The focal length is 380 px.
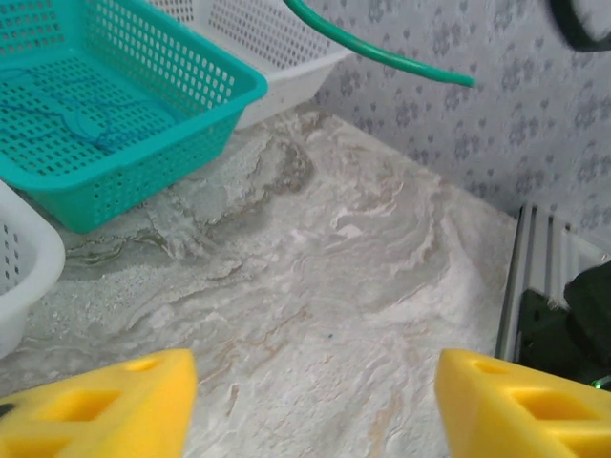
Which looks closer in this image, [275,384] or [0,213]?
[0,213]

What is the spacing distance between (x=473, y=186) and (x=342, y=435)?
19.93 inches

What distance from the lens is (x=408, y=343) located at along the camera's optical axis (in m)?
0.372

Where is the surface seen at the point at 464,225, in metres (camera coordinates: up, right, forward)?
(0.006, 0.219, 0.530)

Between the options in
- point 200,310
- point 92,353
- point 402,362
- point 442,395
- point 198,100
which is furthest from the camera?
point 198,100

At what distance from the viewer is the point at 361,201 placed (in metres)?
0.498

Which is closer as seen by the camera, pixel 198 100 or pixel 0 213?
pixel 0 213

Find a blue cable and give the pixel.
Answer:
(101, 145)

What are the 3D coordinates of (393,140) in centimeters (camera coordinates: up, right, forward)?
(16.2, 15.3, 68.3)

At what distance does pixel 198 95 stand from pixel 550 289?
0.515 m

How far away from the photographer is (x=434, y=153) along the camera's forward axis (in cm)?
65.9

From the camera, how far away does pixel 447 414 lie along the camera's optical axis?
0.088 meters

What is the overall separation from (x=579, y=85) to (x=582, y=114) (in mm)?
41

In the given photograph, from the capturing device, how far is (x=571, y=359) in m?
0.352

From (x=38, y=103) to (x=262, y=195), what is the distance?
284 millimetres

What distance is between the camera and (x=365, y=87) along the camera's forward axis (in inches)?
25.80

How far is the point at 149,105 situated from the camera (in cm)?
48.6

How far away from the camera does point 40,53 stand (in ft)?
1.596
